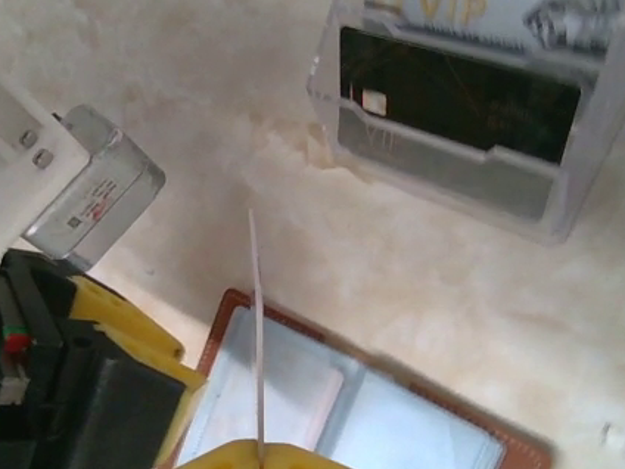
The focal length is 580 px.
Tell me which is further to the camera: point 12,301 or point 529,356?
point 529,356

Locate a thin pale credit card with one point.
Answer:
[257,322]

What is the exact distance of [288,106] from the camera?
29.1 centimetres

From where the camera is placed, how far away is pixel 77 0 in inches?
15.04

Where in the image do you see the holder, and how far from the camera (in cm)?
(409,432), 23.0 cm

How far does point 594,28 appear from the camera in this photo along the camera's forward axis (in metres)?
0.190

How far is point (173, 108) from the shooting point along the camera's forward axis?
0.327 m

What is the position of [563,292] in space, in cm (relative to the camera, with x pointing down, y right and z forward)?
(2.2, 9.3, 22.3)

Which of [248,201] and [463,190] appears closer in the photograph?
[463,190]

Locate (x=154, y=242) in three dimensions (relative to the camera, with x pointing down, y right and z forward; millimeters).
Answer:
(5, -89, 319)

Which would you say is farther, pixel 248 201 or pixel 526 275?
pixel 248 201

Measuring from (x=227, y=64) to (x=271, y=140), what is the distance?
55 millimetres

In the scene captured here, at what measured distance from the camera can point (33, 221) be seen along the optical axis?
15.7 cm

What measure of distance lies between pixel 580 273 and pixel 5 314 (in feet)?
0.653

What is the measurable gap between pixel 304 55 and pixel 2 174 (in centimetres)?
17.0

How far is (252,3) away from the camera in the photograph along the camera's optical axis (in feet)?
1.020

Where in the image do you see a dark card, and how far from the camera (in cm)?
(468,101), 21.3 cm

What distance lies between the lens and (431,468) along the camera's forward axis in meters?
0.224

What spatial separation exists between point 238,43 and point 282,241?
11.3 cm

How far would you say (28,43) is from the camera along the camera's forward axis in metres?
0.402
